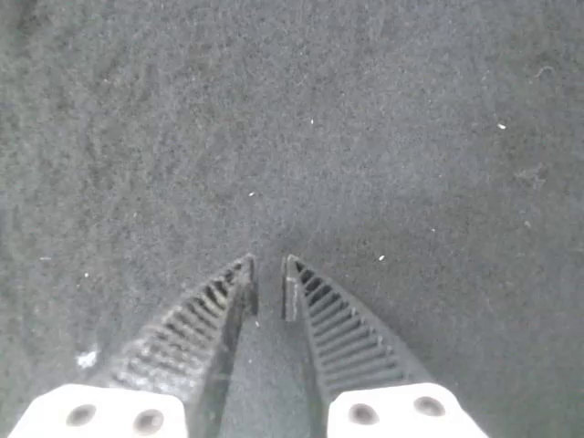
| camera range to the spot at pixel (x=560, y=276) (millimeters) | 141 |
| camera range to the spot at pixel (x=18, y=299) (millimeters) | 151 |
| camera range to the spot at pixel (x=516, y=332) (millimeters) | 142 |
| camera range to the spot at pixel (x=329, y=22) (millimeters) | 149 |
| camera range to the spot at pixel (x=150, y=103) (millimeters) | 153 |
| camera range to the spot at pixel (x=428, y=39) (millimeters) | 146 |
